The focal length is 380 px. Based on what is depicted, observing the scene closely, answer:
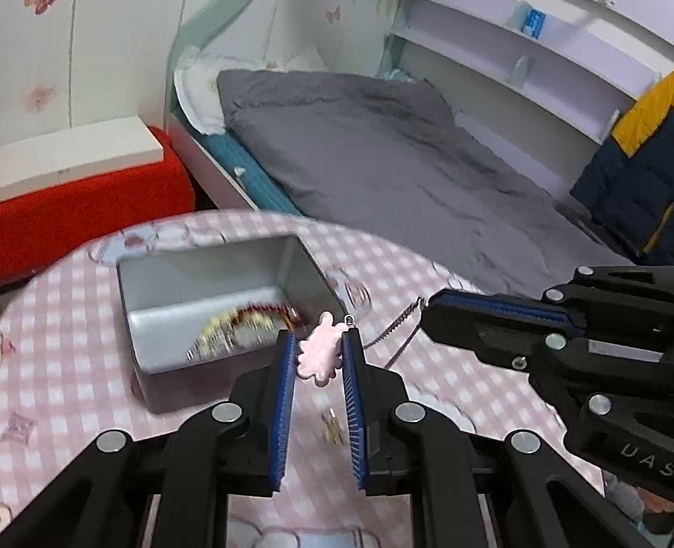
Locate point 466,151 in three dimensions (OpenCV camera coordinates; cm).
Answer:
(47.8, -44.0, 128.1)

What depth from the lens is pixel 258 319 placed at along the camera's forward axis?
0.969ft

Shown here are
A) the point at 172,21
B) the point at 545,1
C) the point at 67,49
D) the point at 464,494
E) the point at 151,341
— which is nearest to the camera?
the point at 464,494

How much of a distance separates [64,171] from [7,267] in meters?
0.352

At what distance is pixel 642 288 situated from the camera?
11.9cm

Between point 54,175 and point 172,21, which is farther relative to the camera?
point 172,21

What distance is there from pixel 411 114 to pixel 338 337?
57.76 inches

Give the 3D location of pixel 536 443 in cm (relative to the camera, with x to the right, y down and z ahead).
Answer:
(4.3, 3.7, 6.7)

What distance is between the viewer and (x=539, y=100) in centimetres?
127.0

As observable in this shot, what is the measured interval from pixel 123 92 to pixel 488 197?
1287 millimetres

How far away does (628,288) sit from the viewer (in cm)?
12.3

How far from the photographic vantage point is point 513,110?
1.419 m

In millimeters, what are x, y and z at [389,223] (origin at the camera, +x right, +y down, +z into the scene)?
(121, -115, 862)

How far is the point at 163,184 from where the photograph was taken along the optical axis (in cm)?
107.3

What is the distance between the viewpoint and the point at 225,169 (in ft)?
3.348

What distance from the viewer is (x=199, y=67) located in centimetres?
113.3

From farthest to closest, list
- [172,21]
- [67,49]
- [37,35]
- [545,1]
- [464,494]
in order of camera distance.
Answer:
[545,1] → [172,21] → [67,49] → [37,35] → [464,494]

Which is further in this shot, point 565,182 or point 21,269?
point 565,182

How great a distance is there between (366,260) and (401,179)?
26.41 inches

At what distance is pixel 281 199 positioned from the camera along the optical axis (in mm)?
930

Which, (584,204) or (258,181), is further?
(584,204)

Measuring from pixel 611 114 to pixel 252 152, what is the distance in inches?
52.35

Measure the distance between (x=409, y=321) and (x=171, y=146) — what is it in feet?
4.109
